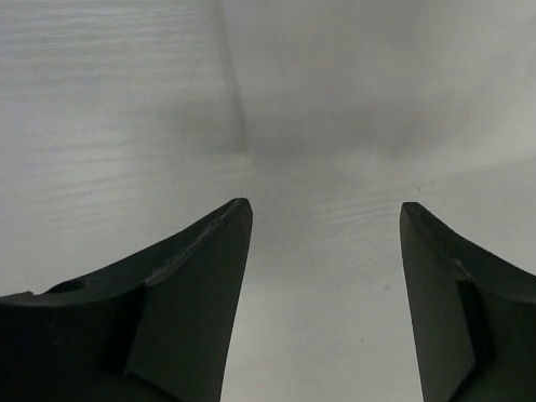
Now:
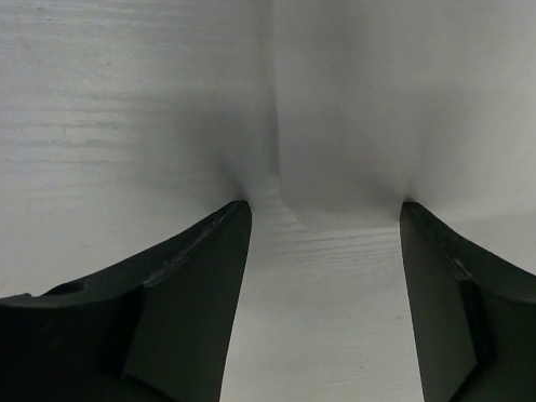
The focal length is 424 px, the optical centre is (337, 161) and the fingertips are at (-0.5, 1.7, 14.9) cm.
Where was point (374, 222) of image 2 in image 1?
[346, 192]
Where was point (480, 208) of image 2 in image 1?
[435, 168]
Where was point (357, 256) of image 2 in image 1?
[338, 227]
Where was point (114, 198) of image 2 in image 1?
[118, 191]
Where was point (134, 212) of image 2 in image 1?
[136, 202]
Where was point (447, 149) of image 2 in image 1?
[392, 118]
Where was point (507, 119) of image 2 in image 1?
[438, 87]
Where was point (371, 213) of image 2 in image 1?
[341, 184]
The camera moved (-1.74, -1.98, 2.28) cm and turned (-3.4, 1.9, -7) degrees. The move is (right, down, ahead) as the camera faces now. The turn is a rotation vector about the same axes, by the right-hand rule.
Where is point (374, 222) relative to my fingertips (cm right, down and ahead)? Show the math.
Match in image 1: (346, 192)
Lens distortion: small
With the camera's turn undone = (346, 192) rotated by (3.4, -1.9, 7) degrees = (330, 167)
Parallax in y = 167 - 222 = -55 px
Pixels from centre = 167 - 161 = 6 px
Depth = (focal length · move down - pixels from centre · move ahead) / parallax = (424 · (-1.98) - 6 · 2.28) / (-55) = (-839.52 - 13.68) / (-55) = -853.2 / (-55) = 15.5 cm
Right of the camera = (x - centre x) · depth / focal length = (374 - 337) · 15.5 / 424 = 1.4 cm
Down from the camera = (y - centre y) · depth / focal length = (222 - 161) · 15.5 / 424 = 2.2 cm
From the fingertips = (right, down, depth) - fingertips = (1.4, 2.2, 15.5) - (-0.5, 1.7, 14.9) = (1.9, 0.5, 0.6) cm
Between the fingers? yes
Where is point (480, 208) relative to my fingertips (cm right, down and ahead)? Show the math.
Match in image 1: (435, 168)
Lens distortion: small
With the camera's turn undone = (435, 168) rotated by (3.4, -1.9, 7) degrees = (420, 154)
Parallax in x = 420 - 480 = -60 px
Pixels from centre = 420 - 337 = 83 px
Depth = (focal length · move right - pixels from centre · move ahead) / parallax = (424 · (-1.74) - 83 · 2.28) / (-60) = (-737.76 - 189.24) / (-60) = -927 / (-60) = 15.4 cm
Right of the camera = (x - centre x) · depth / focal length = (480 - 337) · 15.4 / 424 = 5.2 cm
Down from the camera = (y - centre y) · depth / focal length = (208 - 161) · 15.4 / 424 = 1.7 cm
From the fingertips = (right, down, depth) - fingertips = (5.2, 1.7, 15.4) - (-0.5, 1.7, 14.9) = (5.7, 0.0, 0.5) cm
Between the fingers? no
